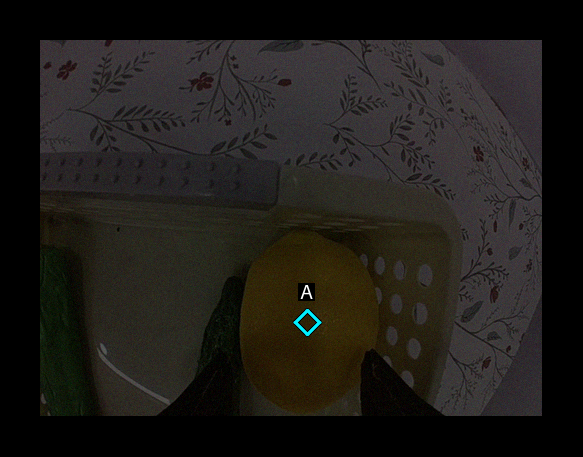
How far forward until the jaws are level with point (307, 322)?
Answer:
9 mm
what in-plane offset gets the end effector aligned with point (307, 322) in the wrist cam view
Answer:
4 mm to the right; 14 mm up
